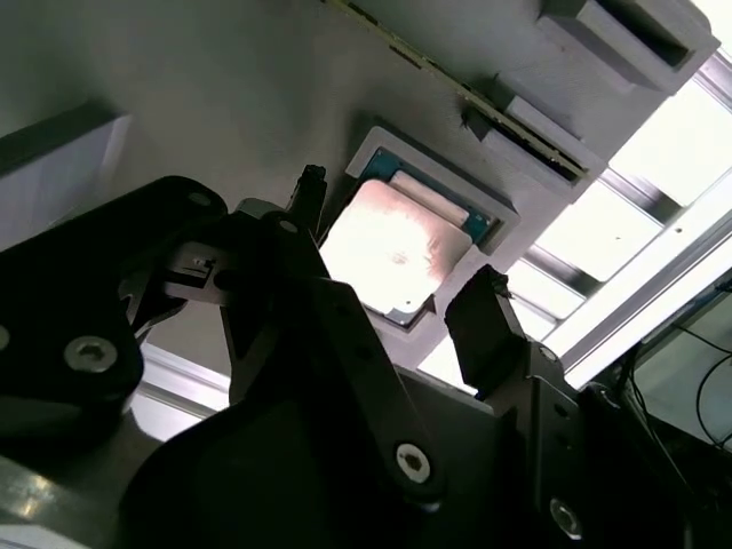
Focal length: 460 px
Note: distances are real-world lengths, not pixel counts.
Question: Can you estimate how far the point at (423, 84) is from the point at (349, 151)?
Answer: 31 mm.

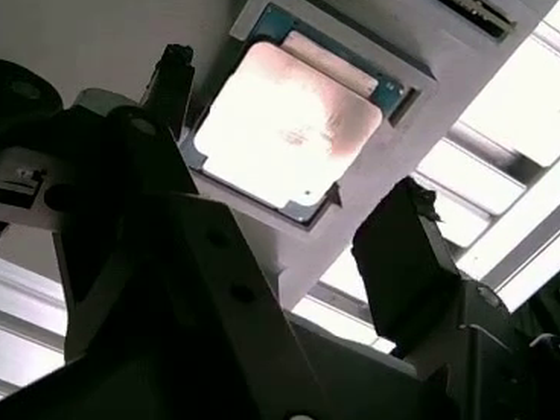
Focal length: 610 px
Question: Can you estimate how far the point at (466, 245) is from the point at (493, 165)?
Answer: 34 mm.

